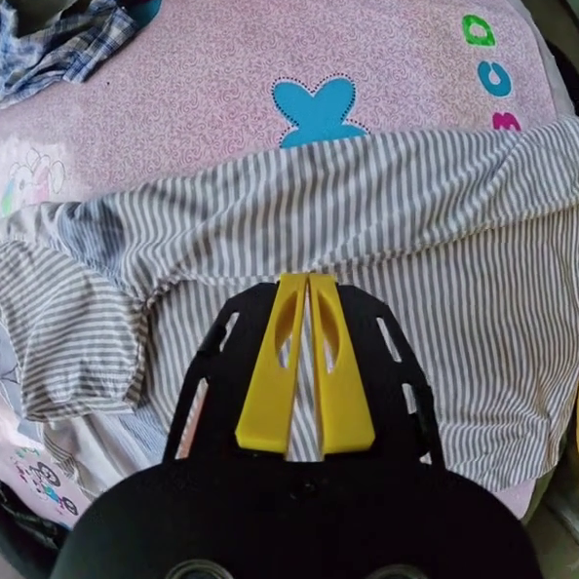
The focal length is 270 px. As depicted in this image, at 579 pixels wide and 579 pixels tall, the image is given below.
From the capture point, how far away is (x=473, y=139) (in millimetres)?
210

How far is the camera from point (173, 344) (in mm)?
263

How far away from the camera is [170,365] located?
26.4 cm

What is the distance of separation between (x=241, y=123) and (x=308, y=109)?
0.069m

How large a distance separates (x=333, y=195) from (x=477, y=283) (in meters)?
0.174

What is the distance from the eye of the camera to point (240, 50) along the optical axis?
0.743 ft

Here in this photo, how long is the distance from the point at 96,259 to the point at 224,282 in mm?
142

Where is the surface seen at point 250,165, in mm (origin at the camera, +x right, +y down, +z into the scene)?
(-34, -110, 226)

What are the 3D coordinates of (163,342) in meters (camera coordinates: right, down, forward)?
(-0.130, 0.055, 0.263)

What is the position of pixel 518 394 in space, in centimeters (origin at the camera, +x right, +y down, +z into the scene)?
(27.3, 12.8, 24.4)

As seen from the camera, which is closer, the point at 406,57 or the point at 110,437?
the point at 406,57

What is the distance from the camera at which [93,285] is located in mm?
250

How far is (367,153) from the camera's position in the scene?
0.713ft

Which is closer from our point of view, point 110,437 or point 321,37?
point 321,37

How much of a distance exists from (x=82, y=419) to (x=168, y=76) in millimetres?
441

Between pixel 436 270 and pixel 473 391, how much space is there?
0.465ft

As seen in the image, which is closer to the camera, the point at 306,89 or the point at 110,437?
the point at 306,89

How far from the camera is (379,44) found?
21.8 cm

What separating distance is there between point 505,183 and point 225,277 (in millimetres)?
292

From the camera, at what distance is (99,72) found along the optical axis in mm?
229

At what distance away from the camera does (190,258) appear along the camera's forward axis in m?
0.239
